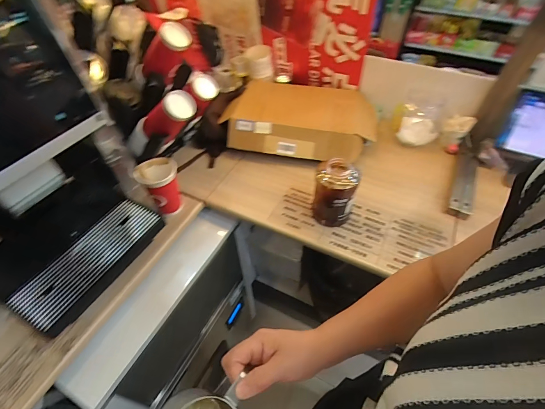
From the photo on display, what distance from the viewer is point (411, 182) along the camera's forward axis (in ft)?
2.727

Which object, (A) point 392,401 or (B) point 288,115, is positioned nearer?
(A) point 392,401

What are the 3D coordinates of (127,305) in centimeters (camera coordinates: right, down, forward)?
(-33.3, 23.2, 69.1)

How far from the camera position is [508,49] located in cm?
202.5

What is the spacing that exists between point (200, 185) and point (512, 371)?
0.760m

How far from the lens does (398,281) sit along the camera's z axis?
0.402 meters

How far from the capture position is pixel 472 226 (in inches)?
28.53

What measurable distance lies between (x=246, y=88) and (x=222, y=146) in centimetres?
24.8

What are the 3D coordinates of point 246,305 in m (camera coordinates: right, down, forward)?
(-0.102, 0.390, 1.156)

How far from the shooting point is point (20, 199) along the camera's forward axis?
0.440 meters

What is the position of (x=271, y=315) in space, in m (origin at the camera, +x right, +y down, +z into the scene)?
(-0.007, 0.555, 1.495)

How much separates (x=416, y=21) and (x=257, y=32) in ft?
5.778

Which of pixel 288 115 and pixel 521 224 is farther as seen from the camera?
pixel 288 115

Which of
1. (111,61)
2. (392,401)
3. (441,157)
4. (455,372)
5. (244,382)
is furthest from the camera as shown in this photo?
(441,157)

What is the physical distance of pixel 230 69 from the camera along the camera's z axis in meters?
1.072

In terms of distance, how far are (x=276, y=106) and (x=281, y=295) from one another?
32.61 inches

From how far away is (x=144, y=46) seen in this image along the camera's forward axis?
2.606ft

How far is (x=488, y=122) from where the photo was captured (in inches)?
32.90

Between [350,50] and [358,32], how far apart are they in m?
0.061

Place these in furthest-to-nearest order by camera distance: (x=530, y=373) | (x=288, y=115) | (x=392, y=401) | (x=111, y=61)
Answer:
(x=288, y=115)
(x=111, y=61)
(x=392, y=401)
(x=530, y=373)

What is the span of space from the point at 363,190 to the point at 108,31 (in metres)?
0.766

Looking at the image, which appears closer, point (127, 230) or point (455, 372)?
point (455, 372)

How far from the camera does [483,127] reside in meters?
0.844
